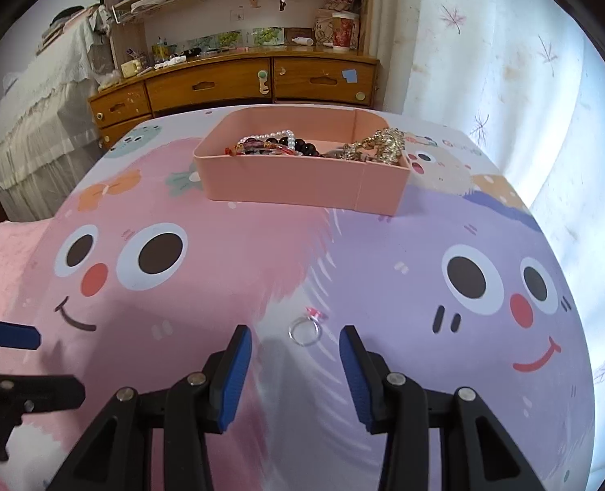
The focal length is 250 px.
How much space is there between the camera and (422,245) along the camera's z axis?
0.614 ft

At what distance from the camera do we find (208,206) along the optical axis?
21.0 cm

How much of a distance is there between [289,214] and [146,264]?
124 millimetres

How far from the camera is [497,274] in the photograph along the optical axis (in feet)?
0.558

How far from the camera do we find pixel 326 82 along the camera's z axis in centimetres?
70.4

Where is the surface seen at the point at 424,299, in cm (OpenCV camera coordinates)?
(8.5, 3.6, 15.5)

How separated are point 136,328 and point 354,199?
0.192m

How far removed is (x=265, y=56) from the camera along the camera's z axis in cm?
63.3

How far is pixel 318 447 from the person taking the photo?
0.096m

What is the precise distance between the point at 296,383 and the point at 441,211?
20.4 centimetres

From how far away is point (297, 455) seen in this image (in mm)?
93

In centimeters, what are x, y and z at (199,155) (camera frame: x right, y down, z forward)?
(-8.9, -8.1, 19.5)

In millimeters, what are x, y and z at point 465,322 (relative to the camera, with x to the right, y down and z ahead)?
(116, 52, 142)

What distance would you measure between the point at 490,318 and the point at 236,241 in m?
0.206

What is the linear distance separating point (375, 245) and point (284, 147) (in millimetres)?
134

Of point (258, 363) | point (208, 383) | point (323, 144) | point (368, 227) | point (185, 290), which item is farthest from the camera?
point (323, 144)

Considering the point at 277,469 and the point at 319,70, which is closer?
the point at 277,469

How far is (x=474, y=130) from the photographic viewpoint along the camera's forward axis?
14.14 inches

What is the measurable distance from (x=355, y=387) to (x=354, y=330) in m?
0.028

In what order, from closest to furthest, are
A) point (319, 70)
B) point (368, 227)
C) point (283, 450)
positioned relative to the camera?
1. point (283, 450)
2. point (368, 227)
3. point (319, 70)

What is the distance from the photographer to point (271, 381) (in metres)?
0.120

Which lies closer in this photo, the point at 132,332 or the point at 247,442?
the point at 247,442

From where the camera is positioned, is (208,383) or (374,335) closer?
(208,383)
